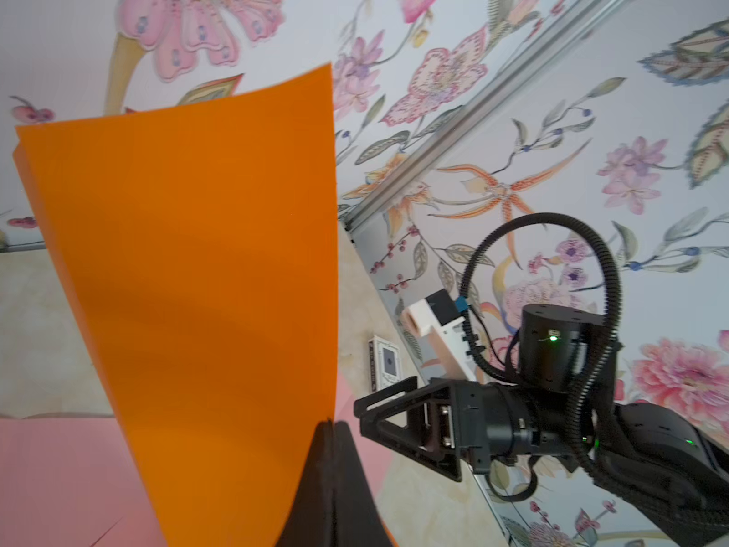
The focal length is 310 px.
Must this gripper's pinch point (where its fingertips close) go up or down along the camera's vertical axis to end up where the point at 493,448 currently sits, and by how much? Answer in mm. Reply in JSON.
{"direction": "down", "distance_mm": 87}

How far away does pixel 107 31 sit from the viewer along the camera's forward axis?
163 mm

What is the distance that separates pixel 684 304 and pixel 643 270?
60 mm

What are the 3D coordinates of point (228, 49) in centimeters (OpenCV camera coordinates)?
(-10.1, -15.6, 21.5)

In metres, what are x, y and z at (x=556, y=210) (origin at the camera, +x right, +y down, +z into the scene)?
(0.305, -0.095, 0.526)

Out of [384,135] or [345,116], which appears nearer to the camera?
[345,116]

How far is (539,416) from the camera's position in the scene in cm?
28.4

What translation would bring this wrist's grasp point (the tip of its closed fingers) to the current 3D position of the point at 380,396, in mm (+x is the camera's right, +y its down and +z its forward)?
(25, 79, 250)

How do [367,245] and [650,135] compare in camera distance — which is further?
[367,245]

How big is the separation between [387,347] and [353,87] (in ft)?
1.253

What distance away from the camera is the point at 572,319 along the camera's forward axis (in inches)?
11.27

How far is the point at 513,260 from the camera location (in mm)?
572

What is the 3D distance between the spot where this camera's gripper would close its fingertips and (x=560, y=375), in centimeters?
24.9

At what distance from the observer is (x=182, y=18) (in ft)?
0.594

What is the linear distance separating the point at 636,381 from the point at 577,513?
0.845ft

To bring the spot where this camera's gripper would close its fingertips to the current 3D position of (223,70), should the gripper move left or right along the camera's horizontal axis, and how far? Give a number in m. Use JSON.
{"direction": "left", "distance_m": 0.101}

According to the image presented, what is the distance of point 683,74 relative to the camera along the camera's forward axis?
1.408ft

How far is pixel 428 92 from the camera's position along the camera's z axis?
0.431m

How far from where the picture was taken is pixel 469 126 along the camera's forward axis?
55.0cm

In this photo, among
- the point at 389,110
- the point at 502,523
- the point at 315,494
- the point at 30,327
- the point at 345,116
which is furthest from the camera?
the point at 502,523

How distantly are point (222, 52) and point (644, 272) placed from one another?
0.594 m

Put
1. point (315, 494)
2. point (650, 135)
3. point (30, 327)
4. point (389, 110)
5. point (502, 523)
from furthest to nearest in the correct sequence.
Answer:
point (502, 523) > point (650, 135) > point (389, 110) > point (30, 327) > point (315, 494)

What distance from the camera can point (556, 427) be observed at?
0.916ft

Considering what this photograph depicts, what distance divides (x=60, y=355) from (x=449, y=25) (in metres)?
0.487

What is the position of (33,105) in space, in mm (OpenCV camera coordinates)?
(-210, -100, 171)

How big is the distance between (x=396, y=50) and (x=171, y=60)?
22.2 cm

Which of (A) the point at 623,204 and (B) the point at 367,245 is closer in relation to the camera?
(A) the point at 623,204
